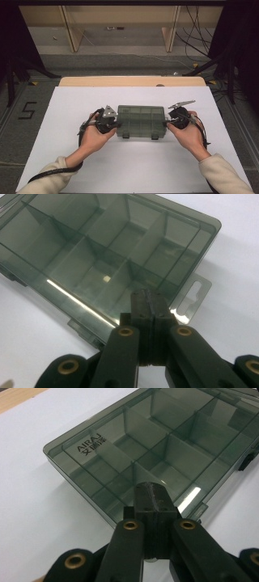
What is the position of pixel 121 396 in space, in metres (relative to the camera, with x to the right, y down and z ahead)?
(-0.012, -0.139, 0.274)

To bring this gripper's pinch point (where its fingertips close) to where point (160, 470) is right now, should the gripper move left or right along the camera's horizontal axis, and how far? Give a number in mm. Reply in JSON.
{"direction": "right", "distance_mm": 23}

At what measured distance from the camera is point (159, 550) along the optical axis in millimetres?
82

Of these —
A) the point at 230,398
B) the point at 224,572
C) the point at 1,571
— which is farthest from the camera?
the point at 230,398

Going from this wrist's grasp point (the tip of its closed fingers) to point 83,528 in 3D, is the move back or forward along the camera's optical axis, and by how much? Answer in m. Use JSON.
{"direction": "forward", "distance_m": 0.054}

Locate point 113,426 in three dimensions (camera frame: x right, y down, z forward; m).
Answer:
(-0.019, -0.070, 0.209)

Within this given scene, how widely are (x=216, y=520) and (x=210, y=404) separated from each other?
0.451ft

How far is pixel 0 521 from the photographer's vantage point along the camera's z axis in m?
0.173

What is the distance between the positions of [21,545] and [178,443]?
17.5 centimetres

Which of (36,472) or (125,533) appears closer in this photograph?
(125,533)

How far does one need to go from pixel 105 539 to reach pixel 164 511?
3.86 inches

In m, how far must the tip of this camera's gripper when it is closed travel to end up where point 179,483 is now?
0.086

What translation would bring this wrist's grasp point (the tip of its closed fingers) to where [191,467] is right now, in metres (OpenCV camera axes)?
(0.051, -0.025, 0.064)

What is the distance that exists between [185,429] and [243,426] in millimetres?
59

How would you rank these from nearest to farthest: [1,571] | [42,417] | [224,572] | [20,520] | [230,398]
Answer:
1. [224,572]
2. [1,571]
3. [20,520]
4. [230,398]
5. [42,417]

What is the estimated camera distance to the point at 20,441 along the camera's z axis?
0.751 feet

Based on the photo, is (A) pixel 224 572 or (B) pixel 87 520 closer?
(A) pixel 224 572

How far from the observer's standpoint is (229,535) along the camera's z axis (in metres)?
0.159

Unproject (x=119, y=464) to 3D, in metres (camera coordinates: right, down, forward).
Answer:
(-0.010, -0.021, 0.180)

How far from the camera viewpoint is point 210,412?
0.209 metres

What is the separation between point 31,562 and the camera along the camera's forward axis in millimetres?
153

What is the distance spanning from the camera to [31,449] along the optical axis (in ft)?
0.725

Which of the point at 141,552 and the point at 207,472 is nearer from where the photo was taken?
the point at 141,552

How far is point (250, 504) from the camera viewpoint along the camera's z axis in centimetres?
17.5

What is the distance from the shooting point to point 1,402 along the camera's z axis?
311 millimetres

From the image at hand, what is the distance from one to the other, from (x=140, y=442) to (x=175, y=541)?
0.165 meters

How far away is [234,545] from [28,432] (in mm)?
273
